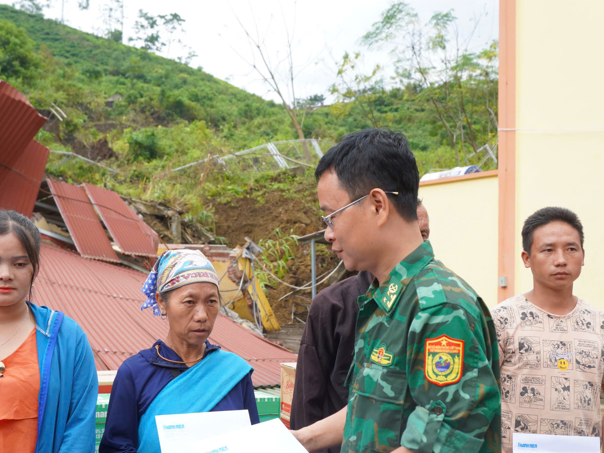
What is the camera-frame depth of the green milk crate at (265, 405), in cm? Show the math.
Edges: (262, 390), (262, 421)
Real size across the line of sight ≈ 15.5 cm
Size in the image = 421 − 390 = 31 px
Focal length ≈ 580 px
Distance = focal length × real size ÷ size in the image = 580 × 15.5 ÷ 31 = 290.0 cm
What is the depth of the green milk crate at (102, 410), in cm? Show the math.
Edges: (104, 393), (99, 424)
Real size across the line of sight ≈ 13.9 cm
Size in the image = √((104 − 99)² + (424 − 393)²) = 31 px
Distance = focal length × real size ÷ size in the image = 580 × 13.9 ÷ 31 = 260.1 cm
